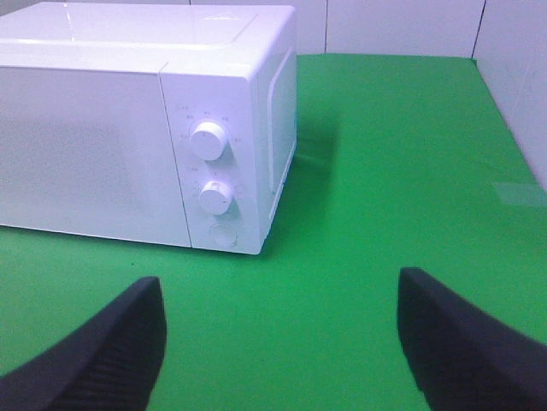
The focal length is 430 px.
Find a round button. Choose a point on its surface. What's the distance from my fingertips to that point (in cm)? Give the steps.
Where the fingertips would meet: at (292, 334), depth: about 11.6 cm
Round button: at (208, 139), depth: about 43.2 cm
Ahead = object depth - fingertip depth = 43.2 - 11.6 = 31.6 cm
Right of the fingertips: about -7.2 cm
Down from the fingertips: about -9.1 cm
Distance = sqrt(ahead^2 + right^2 + down^2) = sqrt(31.6^2 + (-7.2)^2 + (-9.1)^2) = 33.7 cm
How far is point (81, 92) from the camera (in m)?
0.44
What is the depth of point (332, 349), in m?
0.45
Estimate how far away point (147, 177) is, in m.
0.49
